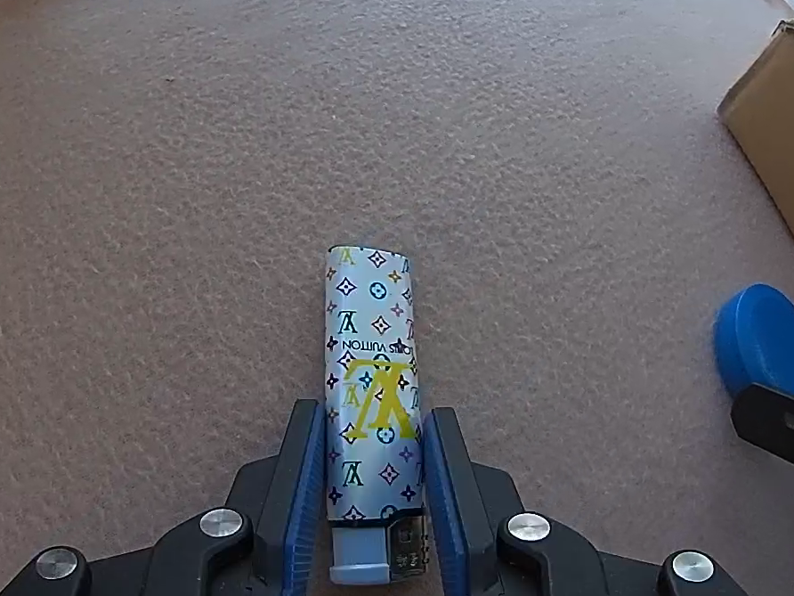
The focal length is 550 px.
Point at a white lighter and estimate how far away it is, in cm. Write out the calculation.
Pixel: (372, 381)
Endpoints: (327, 416), (420, 412)
Apparent size = sqrt((420 - 327)^2 + (416 - 412)^2) = 93 px
Physical size: about 2.0 cm
Distance = focal length * physical size / apparent size = 550 * 2.0 / 93 = 11.8 cm
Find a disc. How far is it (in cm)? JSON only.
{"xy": [764, 337], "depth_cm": 15.3}
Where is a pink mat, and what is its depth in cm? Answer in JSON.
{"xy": [192, 159], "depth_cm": 15.6}
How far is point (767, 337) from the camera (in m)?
0.154
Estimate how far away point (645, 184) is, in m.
0.189
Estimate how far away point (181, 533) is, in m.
0.072
